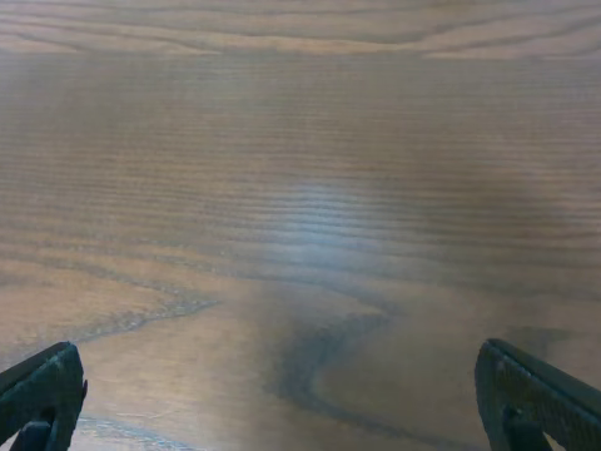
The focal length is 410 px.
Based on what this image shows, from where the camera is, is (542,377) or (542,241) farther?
(542,241)

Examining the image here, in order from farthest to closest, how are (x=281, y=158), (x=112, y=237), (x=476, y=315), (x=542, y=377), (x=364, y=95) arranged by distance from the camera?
(x=364, y=95) > (x=281, y=158) > (x=112, y=237) > (x=476, y=315) > (x=542, y=377)

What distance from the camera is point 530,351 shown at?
183mm

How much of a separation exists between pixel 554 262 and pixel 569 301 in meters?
0.019

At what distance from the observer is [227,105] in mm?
256

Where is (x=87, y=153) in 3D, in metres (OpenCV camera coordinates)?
(-0.130, -0.044, 0.239)

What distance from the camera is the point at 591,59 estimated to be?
0.891 feet

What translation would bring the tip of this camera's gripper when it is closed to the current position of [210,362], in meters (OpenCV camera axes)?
(-0.034, 0.027, 0.085)

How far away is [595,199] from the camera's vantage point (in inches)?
8.65

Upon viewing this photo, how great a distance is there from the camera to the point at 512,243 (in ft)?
0.682

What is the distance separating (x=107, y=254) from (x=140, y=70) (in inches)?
5.54

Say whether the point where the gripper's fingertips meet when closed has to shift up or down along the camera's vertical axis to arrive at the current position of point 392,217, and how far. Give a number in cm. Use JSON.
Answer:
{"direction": "up", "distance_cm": 3.9}

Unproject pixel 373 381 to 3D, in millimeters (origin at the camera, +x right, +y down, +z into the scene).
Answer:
(31, 67, 177)

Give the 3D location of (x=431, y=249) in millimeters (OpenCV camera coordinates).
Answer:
(64, 12, 206)

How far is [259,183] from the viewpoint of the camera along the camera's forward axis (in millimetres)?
227

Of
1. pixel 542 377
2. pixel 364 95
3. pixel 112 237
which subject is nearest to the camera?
pixel 542 377

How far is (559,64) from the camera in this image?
27.0 cm

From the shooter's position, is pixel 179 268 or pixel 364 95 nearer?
pixel 179 268

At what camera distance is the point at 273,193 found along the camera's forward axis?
0.223 m

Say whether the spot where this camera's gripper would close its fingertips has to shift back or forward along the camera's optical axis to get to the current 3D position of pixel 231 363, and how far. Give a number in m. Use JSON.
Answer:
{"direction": "forward", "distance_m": 0.085}

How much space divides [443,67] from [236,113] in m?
0.139

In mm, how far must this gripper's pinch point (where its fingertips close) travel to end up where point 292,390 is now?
88

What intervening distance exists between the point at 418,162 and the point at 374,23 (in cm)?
12.6

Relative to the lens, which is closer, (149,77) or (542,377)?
(542,377)

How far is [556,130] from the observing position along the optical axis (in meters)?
0.243

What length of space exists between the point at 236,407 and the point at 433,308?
0.099 m

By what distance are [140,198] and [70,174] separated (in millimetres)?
49
